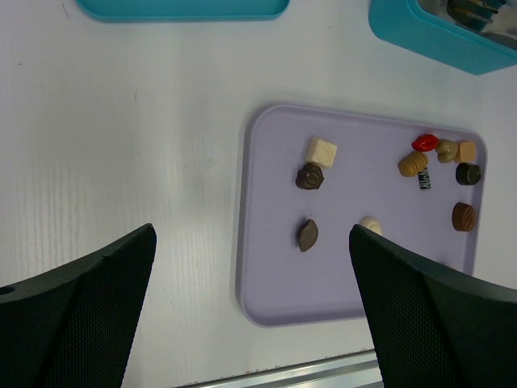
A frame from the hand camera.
<question>If the teal plastic box at (399, 22) were shoved to the left across the picture, would it head toward the middle or the edge?</question>
<answer>the middle</answer>
<question>Should the camera pan right to bring the teal plastic box at (399, 22) to the centre of the shot?</question>
<answer>yes</answer>
